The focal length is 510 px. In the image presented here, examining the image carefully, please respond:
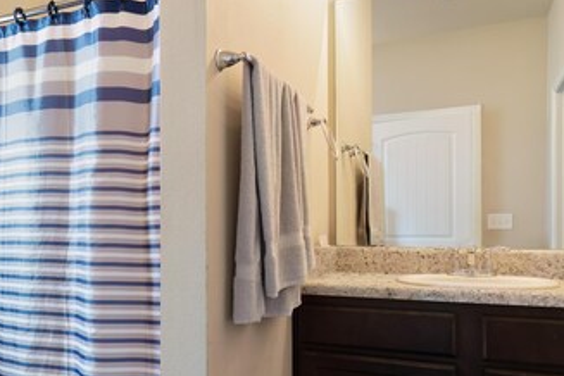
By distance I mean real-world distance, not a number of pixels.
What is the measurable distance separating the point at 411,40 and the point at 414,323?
120cm

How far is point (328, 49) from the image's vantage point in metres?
2.36

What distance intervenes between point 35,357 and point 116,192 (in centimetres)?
66

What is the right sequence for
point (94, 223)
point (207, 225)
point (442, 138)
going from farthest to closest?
point (442, 138) → point (94, 223) → point (207, 225)

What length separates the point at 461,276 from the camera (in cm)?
206

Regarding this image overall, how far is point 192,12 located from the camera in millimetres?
1245

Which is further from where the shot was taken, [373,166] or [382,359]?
[373,166]

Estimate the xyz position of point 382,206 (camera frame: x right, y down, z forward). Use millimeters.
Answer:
(402, 86, 2261)

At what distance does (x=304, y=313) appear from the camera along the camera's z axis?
1767 millimetres

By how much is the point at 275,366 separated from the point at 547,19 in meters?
1.66

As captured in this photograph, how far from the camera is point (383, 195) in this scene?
2.26 metres

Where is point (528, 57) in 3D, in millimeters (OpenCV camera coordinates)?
(910, -480, 2205)

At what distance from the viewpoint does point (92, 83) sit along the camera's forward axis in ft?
5.32

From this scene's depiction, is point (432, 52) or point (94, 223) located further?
point (432, 52)

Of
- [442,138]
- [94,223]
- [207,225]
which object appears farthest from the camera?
[442,138]

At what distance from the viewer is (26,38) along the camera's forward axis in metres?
1.73

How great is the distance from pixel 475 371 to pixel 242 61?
114cm

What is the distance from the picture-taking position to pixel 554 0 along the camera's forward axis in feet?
7.21

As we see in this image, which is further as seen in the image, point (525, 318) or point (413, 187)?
point (413, 187)

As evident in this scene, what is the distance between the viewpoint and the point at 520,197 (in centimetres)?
215

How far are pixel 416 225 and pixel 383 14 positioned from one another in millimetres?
894

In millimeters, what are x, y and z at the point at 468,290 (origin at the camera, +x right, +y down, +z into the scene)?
(547, 317, 1640)

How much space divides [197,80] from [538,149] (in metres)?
1.50
